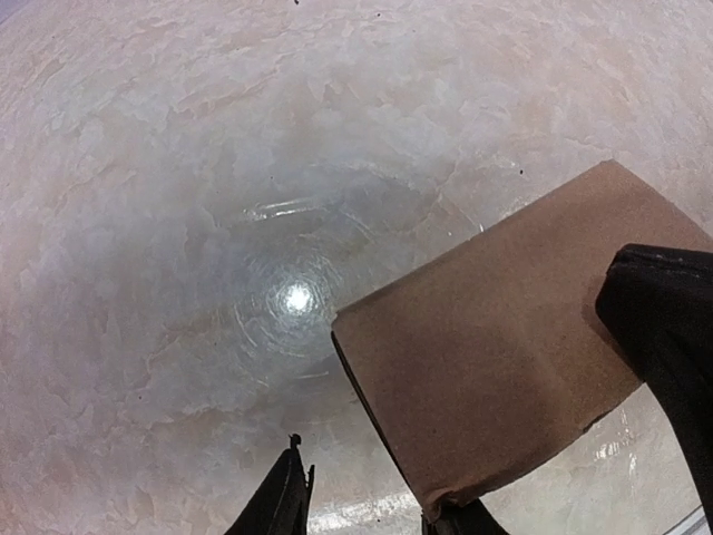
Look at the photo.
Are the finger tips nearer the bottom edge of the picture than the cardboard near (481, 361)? yes
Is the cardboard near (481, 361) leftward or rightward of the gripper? right
